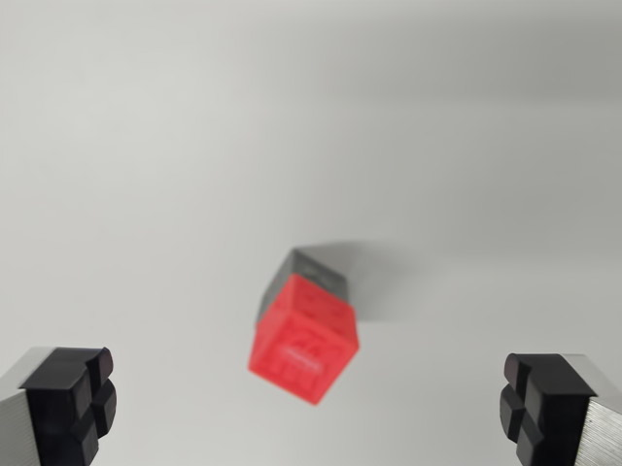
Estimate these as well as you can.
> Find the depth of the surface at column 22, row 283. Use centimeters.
42.7 centimeters
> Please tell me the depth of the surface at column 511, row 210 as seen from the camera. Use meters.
0.396 meters
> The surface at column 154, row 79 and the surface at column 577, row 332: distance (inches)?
16.0 inches
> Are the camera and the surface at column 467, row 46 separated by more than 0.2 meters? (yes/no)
yes
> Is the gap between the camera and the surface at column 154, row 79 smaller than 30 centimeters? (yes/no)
no
